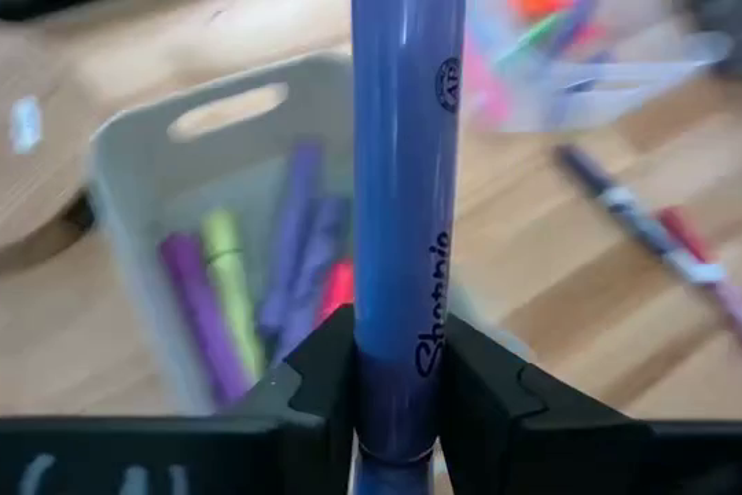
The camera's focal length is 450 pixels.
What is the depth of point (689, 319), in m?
0.308
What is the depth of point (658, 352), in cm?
29.7
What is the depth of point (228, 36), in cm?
30.8
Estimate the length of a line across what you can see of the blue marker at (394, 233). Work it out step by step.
Real span ≈ 1.6 cm
Edge pixels: (356, 233), (451, 233)
Apparent span = 451 − 356 = 95 px
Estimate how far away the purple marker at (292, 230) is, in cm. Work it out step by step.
Real span ≈ 11.9 cm
Edge pixels: (272, 334), (311, 139)
Apparent span = √((311 − 272)² + (334 − 139)²) = 199 px
Depth = focal length × real span ÷ apparent span = 450 × 11.9 ÷ 199 = 26.9 cm
